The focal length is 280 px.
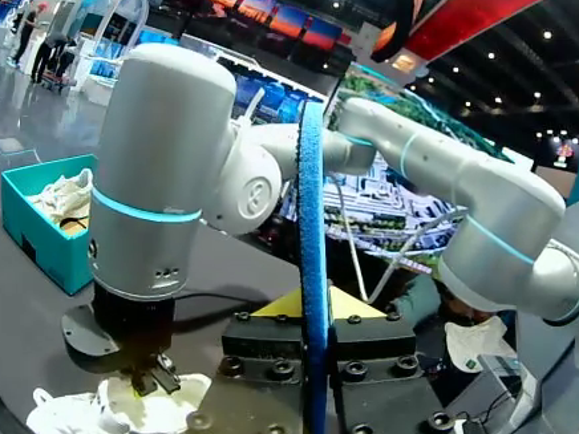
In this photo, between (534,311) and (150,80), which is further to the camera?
(534,311)

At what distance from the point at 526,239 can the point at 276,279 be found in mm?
759

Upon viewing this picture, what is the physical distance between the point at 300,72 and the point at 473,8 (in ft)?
14.536

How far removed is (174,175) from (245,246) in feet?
2.833

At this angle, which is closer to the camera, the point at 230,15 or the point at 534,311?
the point at 534,311

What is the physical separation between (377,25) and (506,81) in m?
3.673

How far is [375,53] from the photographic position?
5.953 meters

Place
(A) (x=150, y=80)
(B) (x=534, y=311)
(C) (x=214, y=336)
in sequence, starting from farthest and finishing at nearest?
(C) (x=214, y=336) > (B) (x=534, y=311) > (A) (x=150, y=80)

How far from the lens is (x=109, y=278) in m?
0.183

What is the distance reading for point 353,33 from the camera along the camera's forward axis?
234.65 inches

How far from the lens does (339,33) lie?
6.033 meters

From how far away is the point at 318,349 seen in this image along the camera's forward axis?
0.294 ft

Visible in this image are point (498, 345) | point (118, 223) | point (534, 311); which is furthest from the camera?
point (498, 345)

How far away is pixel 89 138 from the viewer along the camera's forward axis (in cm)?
297.3

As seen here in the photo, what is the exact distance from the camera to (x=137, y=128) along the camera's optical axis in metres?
0.155

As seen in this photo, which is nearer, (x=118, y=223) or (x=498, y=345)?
(x=118, y=223)

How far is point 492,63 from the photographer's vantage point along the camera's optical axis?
15.260ft

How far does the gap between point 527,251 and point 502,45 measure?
676.4 centimetres

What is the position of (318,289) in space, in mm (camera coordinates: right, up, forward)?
(9, -24, 89)

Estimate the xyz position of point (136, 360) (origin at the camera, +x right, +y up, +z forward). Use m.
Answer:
(-0.151, -0.140, 0.216)

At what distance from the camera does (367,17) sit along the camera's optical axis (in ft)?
18.162

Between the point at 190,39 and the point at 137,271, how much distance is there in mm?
7680

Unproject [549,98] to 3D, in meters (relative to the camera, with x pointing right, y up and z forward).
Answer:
(6.270, 2.736, 4.180)
